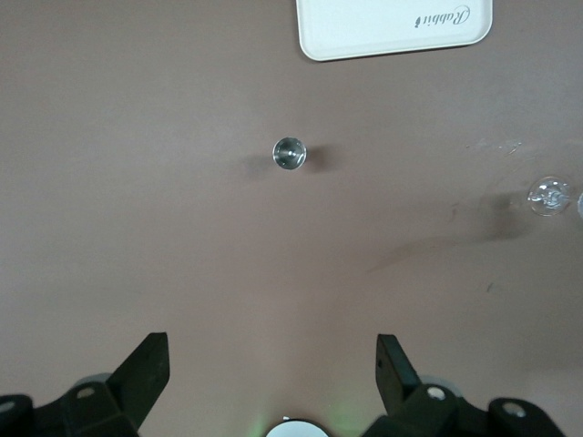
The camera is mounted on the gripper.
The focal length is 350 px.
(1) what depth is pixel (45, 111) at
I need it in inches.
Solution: Somewhere near 25.0 inches.
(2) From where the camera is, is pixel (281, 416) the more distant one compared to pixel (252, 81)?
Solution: yes
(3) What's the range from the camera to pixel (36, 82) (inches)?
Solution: 24.7 inches from the camera.
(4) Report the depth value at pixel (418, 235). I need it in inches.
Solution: Maybe 24.9 inches.
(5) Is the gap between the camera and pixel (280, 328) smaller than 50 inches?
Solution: yes
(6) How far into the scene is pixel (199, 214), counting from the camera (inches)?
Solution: Approximately 25.6 inches.
